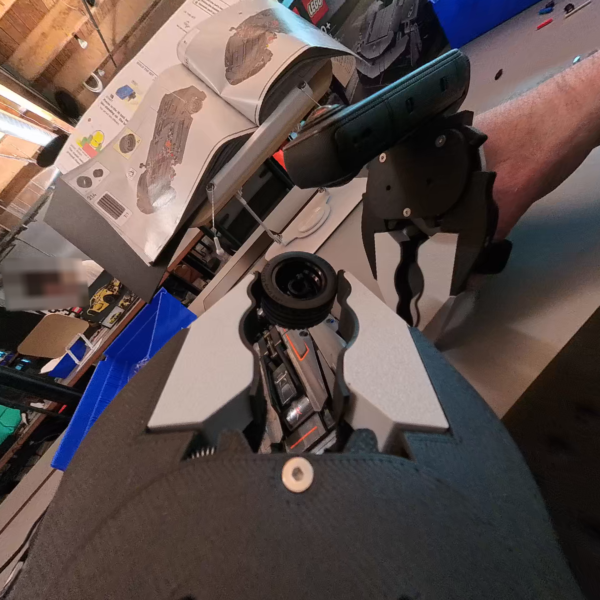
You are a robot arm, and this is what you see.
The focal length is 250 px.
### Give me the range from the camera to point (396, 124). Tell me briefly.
Somewhere near 119 mm.

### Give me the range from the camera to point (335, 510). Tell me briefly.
Somewhere near 45 mm.

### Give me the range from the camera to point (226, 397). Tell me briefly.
Somewhere near 68 mm.

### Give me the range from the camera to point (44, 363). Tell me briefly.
Somewhere near 1854 mm.

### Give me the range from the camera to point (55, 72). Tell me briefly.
Somewhere near 4414 mm.

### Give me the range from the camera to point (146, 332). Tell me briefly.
Somewhere near 595 mm.

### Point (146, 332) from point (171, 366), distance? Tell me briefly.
roughly 613 mm

